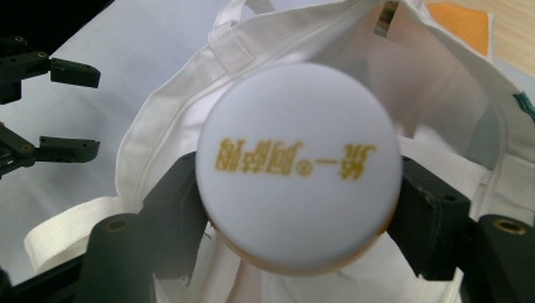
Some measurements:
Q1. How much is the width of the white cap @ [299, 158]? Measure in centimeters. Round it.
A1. 6 cm

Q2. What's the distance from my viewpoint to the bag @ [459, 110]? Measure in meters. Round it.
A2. 0.17 m

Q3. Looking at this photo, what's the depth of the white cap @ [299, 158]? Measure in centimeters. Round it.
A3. 7 cm

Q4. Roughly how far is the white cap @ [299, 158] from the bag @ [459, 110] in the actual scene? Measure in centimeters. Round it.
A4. 15 cm

